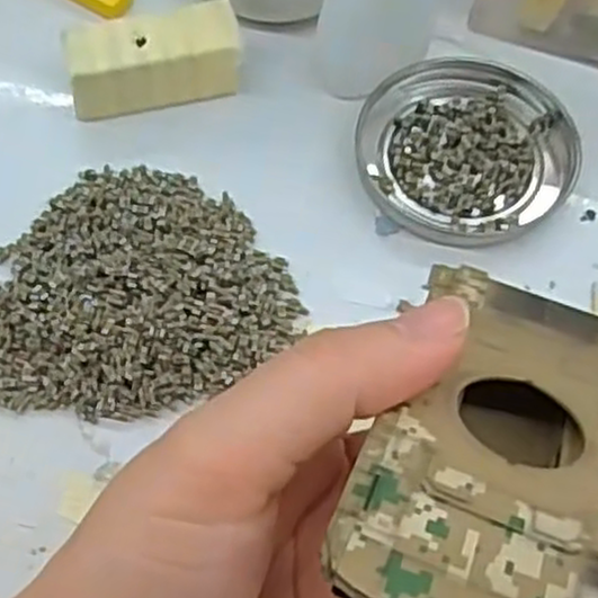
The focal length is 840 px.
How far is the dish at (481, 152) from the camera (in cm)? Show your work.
Endpoints: (354, 149), (581, 149)
Actual size ≈ 8.5 cm
Size in the image = 581 - 354 = 227 px
Distance from the camera = focal length × actual size / size in the image = 840 × 8.5 / 227 = 31.5 cm
